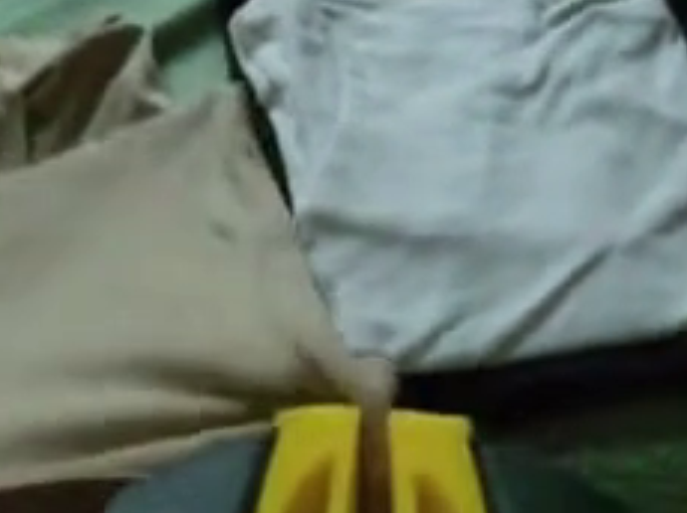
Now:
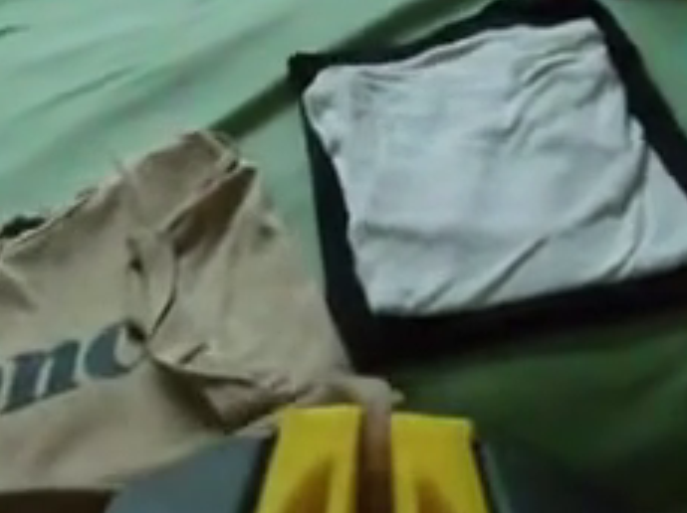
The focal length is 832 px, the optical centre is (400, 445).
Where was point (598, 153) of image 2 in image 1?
[662, 127]
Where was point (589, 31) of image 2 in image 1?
out of view
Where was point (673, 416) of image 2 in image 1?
out of view
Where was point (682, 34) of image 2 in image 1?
out of view
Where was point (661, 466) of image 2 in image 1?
out of view
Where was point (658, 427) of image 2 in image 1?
out of view
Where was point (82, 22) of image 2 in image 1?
out of view
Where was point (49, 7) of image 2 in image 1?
out of view
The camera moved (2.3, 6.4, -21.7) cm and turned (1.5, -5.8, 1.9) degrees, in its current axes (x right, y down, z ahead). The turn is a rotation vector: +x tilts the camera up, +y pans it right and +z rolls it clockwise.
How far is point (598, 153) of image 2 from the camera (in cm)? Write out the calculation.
Match in image 1: (662, 127)
Lens distortion: too large to triangulate
Estimated depth: about 62.4 cm
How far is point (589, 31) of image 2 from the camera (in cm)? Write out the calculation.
Match in image 1: out of view, so can't triangulate
Estimated depth: about 70.2 cm
